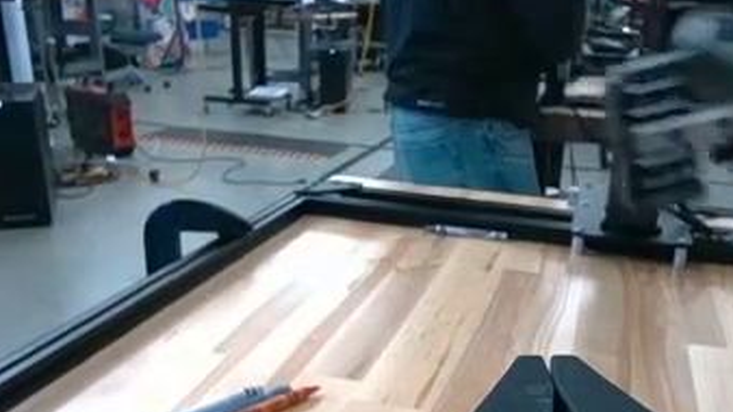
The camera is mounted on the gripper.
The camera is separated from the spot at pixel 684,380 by 0.46 m.
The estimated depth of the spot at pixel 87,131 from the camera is 4.79 m.
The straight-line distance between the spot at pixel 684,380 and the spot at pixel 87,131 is 4.77 m.
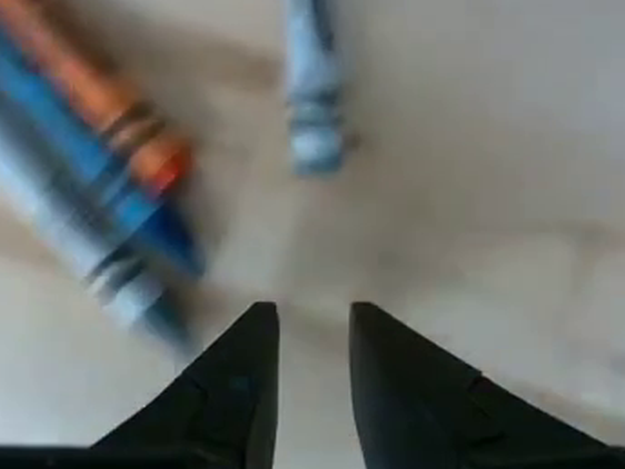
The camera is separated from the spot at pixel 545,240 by 0.11 m.
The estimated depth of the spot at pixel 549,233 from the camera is 0.11 m.
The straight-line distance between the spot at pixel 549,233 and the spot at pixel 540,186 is 0.01 m.
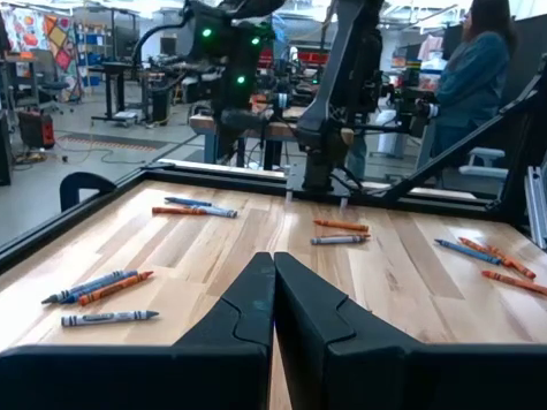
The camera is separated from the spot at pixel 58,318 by 0.35 m.
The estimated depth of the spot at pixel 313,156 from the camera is 0.74 m.
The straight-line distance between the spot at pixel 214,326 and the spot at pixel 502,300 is 0.51 m.
